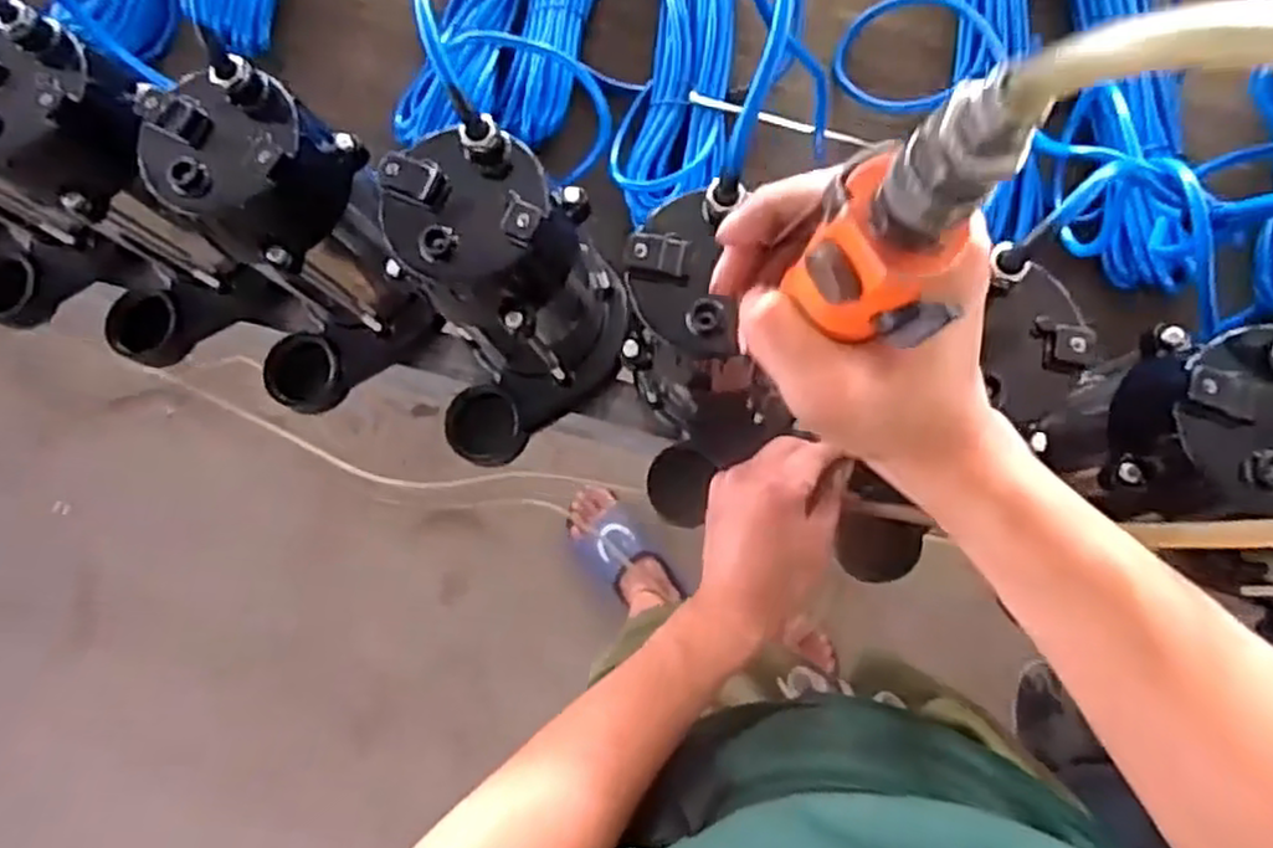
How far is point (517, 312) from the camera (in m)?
0.47
